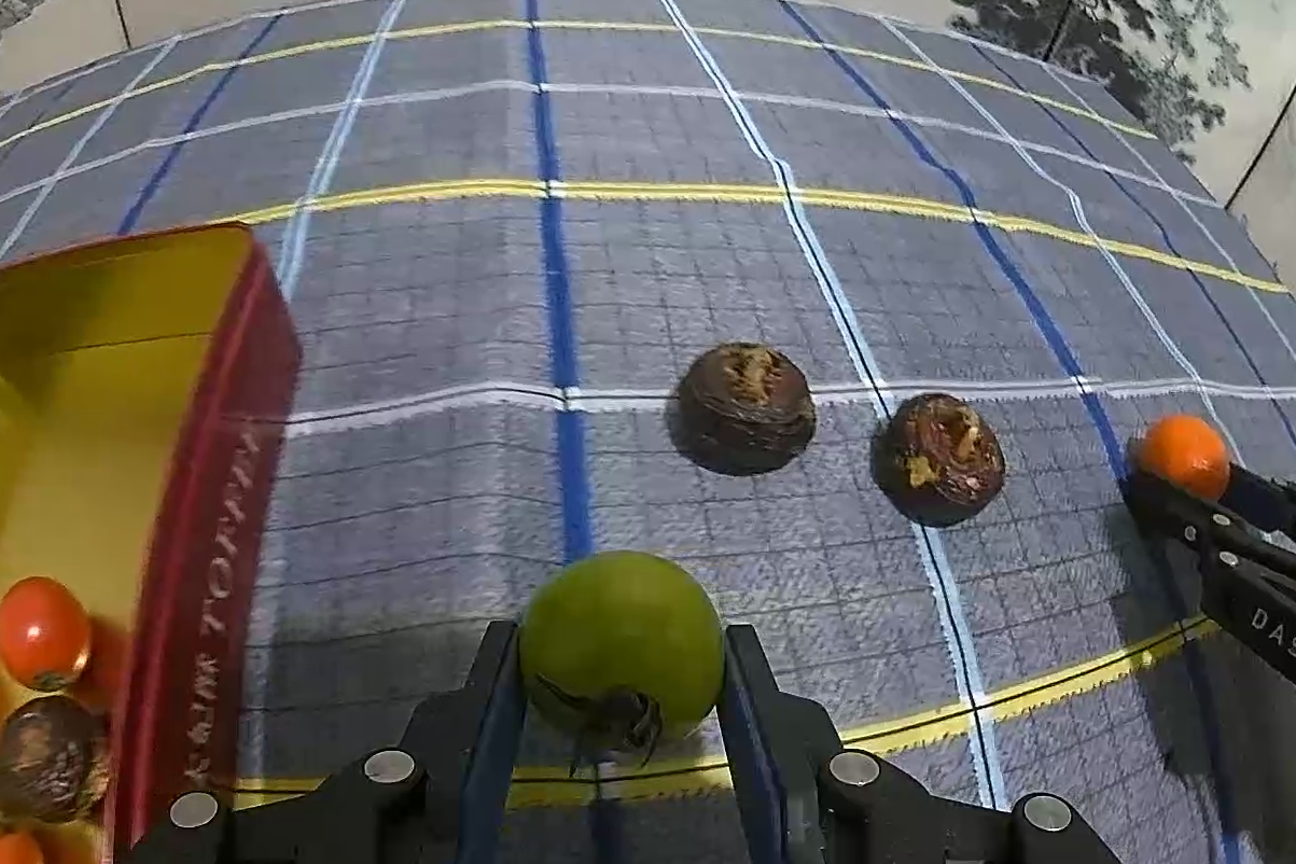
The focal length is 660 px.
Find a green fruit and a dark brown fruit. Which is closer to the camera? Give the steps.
Green fruit: at (624, 636), depth ~ 10.1 cm
Dark brown fruit: at (935, 456), depth ~ 17.3 cm
Comparison: 10.1 < 17.3
Closer to the camera: green fruit
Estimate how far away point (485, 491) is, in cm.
17.7
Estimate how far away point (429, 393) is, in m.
0.19
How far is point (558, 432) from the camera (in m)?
0.19
